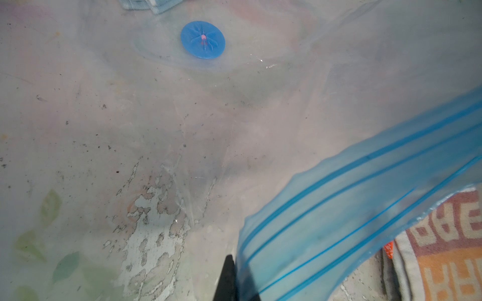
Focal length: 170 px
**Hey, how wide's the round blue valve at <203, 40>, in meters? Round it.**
0.06

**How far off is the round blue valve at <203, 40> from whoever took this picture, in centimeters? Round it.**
21

